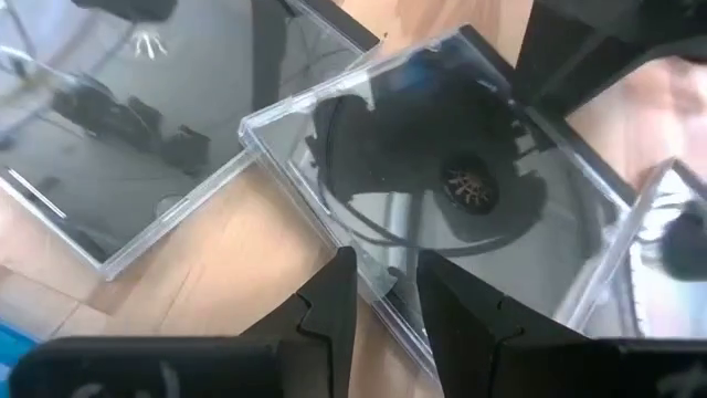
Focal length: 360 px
Tell me the distance from the viewpoint to the spot at pixel column 365, row 137.
(A) 2.9 in (B) 5.8 in
B
distance from the spot at pixel column 266, row 221 to the spot at pixel column 306, row 149?
(A) 1.3 in (B) 2.4 in
A
Which of the spot at pixel column 554, row 297 or the spot at pixel column 29, row 145 is the shorter distance from the camera?
(A) the spot at pixel column 554, row 297 (B) the spot at pixel column 29, row 145
B
